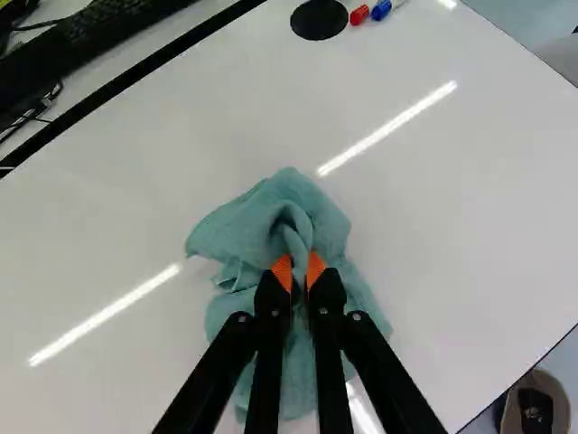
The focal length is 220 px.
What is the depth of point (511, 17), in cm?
30.2
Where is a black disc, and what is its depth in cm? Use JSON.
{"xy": [318, 20], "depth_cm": 33.1}
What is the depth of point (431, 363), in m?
0.209
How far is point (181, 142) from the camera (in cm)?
30.3
